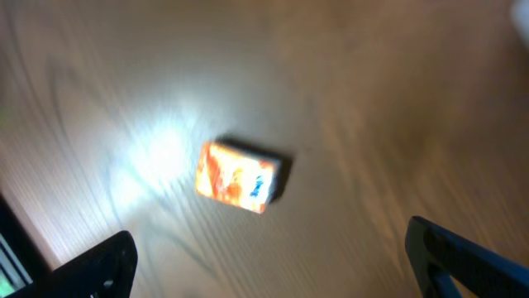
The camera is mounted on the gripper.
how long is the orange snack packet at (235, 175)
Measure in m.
About 0.075 meters.

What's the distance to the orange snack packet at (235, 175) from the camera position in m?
About 0.254 meters.

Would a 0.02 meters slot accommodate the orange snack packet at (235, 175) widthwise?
No.

